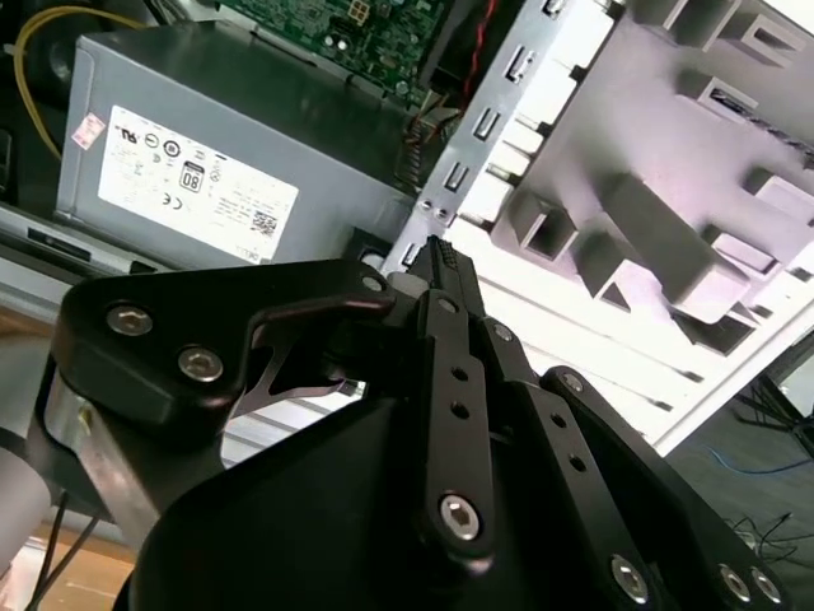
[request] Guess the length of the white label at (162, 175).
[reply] 0.08 m
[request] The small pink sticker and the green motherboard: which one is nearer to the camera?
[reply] the small pink sticker
